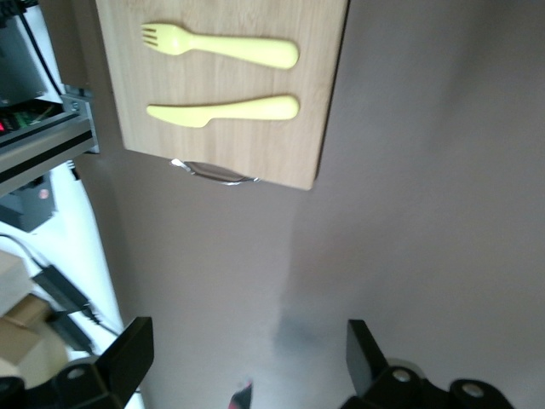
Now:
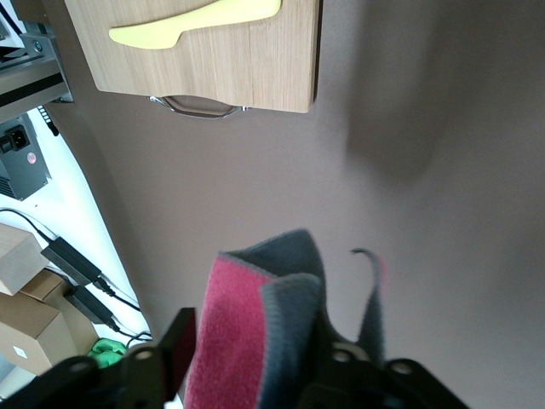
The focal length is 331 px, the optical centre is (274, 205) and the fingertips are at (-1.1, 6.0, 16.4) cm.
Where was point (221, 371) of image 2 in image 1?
out of view
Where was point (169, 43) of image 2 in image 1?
[199, 124]
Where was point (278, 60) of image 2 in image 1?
[291, 149]
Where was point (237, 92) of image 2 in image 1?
[252, 167]
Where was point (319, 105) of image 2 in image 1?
[319, 185]
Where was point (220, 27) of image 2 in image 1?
[246, 120]
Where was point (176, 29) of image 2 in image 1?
[207, 115]
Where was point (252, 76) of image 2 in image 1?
[267, 157]
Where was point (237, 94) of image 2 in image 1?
[252, 168]
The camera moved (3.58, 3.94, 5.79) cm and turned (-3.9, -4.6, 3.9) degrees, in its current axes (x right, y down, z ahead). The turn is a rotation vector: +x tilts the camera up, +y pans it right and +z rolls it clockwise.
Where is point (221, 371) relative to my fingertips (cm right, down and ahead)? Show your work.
In image 1: out of view, so can't triangulate
Estimated depth: about 14.7 cm
Right of the camera = (x - centre x) * depth / focal length = (221 - 274) * 14.7 / 331 = -2.4 cm
Down from the camera = (y - centre y) * depth / focal length = (371 - 205) * 14.7 / 331 = 7.4 cm
From the fingertips = (right, down, depth) - fingertips = (-2.4, 7.4, 14.7) - (-1.1, 6.0, 16.4) = (-1.3, 1.4, -1.7) cm
Would closing now pinch that exact spot? maybe
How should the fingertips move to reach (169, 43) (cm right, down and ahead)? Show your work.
In image 1: (199, 124)
Lens distortion: small
With the camera's turn undone = (199, 124) rotated by (3.9, 4.6, -3.9) degrees = (219, 106)
Disparity in y = 106 - 43 = 63 px
Pixels from centre = 106 - 205 = -99 px
Depth = (focal length * move down - pixels from centre * move ahead) / disparity = (331 * 3.94 - (-99) * 5.79) / 63 = (1304.14 - (-573.21)) / 63 = 1877.35 / 63 = 29.8 cm
Right of the camera: about -9.5 cm
Down from the camera: about -14.7 cm
From the fingertips = (right, down, depth) - fingertips = (-9.5, -14.7, 29.8) - (-1.1, 6.0, 16.4) = (-8.4, -20.7, 13.4) cm
Would closing now pinch that exact spot? no
